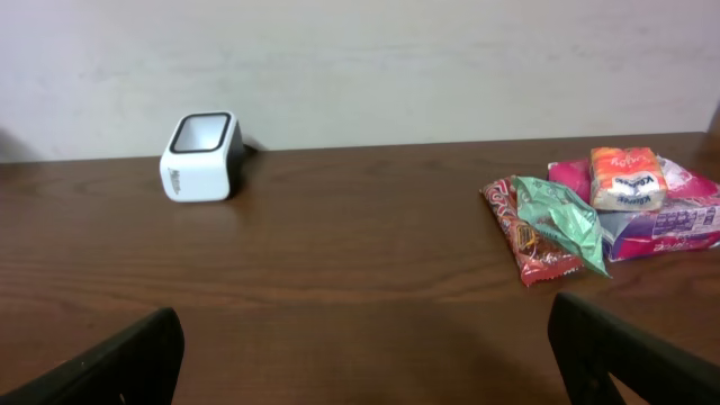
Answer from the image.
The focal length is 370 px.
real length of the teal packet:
0.107 m
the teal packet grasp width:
0.048 m
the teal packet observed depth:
0.347 m
